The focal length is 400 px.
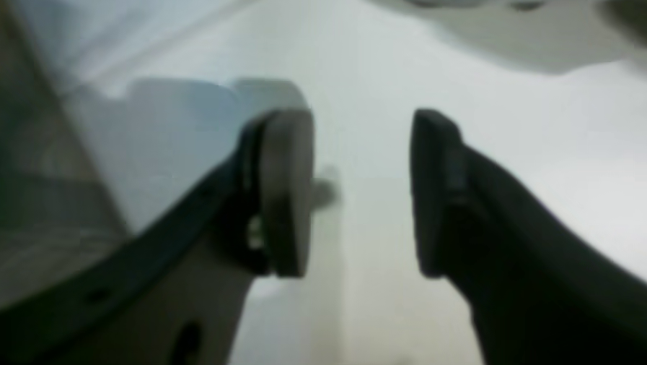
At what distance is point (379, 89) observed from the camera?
157 millimetres

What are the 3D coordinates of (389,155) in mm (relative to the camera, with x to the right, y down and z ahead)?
(27, -11, 159)

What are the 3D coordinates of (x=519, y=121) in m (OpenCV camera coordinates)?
(0.077, -0.024, 0.148)

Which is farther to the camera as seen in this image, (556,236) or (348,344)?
(348,344)

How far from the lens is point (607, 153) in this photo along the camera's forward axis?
0.144 metres

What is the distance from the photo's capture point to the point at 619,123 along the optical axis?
0.463 ft

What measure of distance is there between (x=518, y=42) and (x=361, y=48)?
0.200ft

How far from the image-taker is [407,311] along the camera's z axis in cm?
16.6

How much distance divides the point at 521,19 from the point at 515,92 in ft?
0.091

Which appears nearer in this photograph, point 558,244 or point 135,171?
point 558,244

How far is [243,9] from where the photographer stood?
16.2 centimetres

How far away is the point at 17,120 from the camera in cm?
18.2

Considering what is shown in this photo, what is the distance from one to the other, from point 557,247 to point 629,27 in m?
0.129

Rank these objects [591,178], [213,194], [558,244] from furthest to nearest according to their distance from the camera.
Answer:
[591,178] > [213,194] > [558,244]

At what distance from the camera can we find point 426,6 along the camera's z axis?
0.151 metres

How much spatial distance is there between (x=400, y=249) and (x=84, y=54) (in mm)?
157

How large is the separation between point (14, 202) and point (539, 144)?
0.226m

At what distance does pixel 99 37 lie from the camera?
17.3 cm

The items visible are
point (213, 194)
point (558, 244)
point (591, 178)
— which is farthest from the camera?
point (591, 178)

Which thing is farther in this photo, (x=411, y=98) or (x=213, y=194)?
(x=411, y=98)

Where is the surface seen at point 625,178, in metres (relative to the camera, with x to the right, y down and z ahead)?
(0.118, -0.002, 0.144)

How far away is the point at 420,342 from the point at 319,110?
0.347 feet

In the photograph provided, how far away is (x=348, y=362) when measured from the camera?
0.571ft
